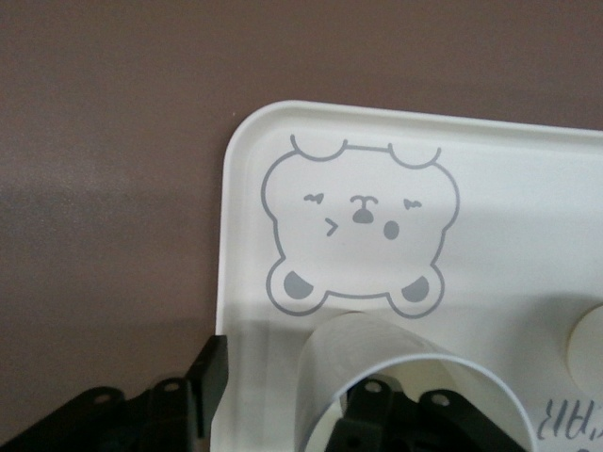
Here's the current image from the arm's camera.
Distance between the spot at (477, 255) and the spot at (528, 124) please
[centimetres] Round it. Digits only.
8
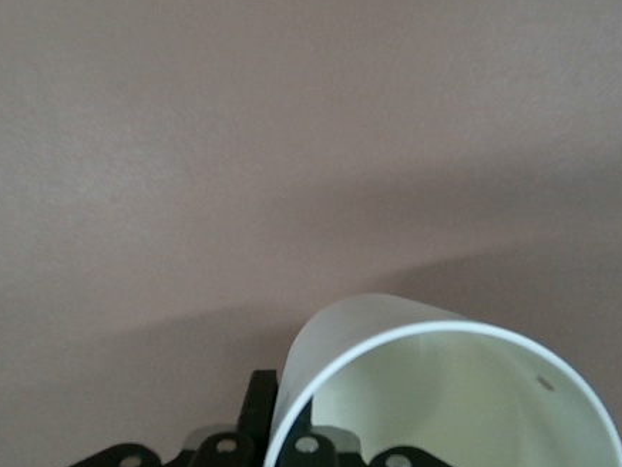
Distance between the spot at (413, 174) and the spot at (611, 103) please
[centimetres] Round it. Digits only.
10
